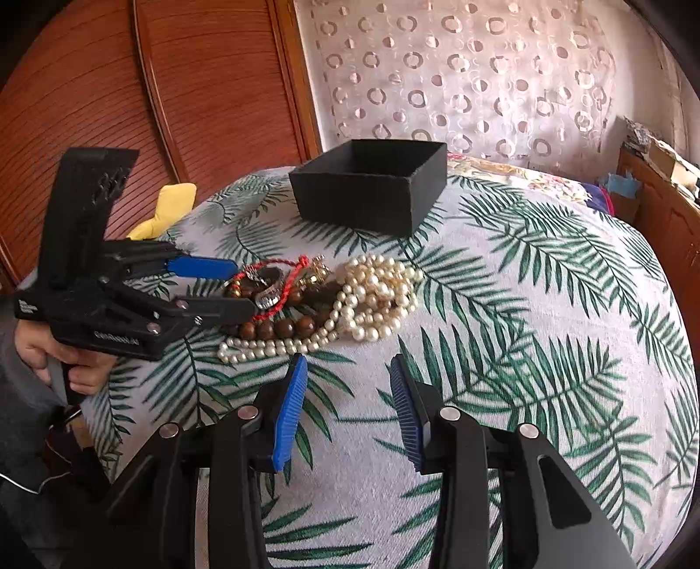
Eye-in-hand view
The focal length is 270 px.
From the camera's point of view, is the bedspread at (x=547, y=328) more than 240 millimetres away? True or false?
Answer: false
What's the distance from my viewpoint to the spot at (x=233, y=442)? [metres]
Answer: Maybe 0.060 metres.
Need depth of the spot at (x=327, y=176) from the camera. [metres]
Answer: It's roughly 0.223 metres from the lens.
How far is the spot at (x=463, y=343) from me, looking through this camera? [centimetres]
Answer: 14.7 centimetres, roughly.
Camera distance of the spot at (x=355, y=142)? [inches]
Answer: 12.2 inches.
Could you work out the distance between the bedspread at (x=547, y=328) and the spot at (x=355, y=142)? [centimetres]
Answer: Somewhere around 30.2 centimetres.
